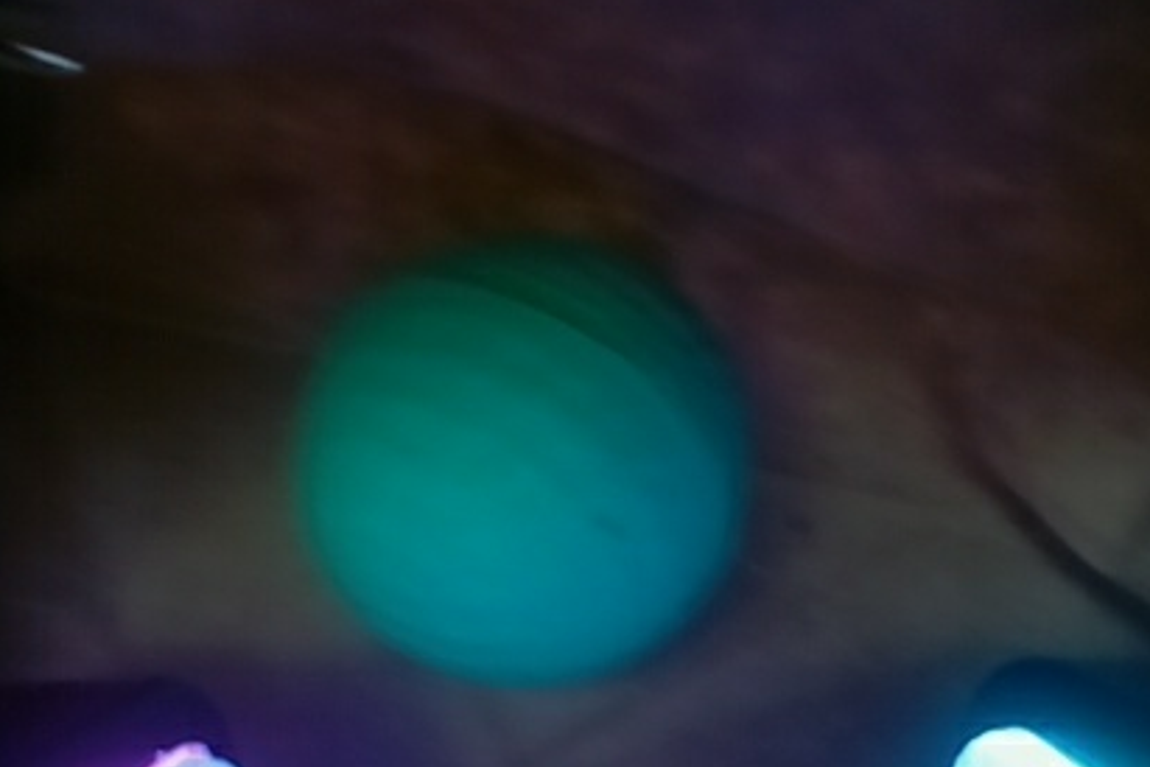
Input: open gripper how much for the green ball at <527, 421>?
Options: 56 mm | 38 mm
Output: 38 mm
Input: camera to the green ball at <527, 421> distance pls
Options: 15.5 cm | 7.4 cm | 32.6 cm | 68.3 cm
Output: 7.4 cm
